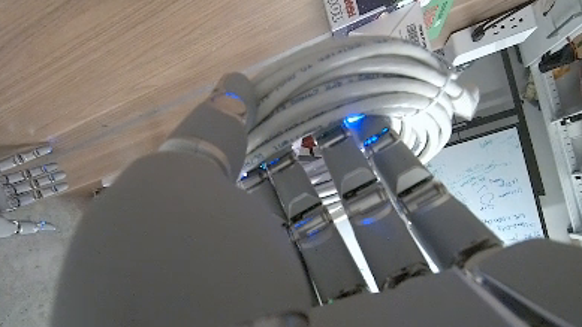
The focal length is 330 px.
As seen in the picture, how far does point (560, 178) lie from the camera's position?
2092 millimetres

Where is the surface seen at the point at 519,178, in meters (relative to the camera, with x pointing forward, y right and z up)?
(2.068, 1.328, -0.098)

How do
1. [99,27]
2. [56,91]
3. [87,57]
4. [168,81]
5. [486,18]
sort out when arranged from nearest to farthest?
1. [99,27]
2. [87,57]
3. [56,91]
4. [168,81]
5. [486,18]

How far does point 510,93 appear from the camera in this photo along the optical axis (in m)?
2.231

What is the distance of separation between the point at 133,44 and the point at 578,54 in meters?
2.198

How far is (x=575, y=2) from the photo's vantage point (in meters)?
1.753

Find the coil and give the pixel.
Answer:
[359,75]

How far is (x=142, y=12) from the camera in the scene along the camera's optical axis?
38.9 cm

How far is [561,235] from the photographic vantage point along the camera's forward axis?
2111mm

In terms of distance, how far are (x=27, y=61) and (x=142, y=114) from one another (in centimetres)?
24.1

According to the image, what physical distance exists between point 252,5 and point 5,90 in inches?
13.77

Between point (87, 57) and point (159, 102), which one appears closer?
point (87, 57)

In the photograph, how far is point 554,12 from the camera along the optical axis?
1901 millimetres

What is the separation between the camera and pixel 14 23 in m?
0.341

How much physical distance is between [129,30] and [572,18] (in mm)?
2097

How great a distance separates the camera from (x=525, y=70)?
2.236 meters

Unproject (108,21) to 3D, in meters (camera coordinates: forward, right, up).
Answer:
(0.383, -0.209, 0.146)

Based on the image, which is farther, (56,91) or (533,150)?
(533,150)
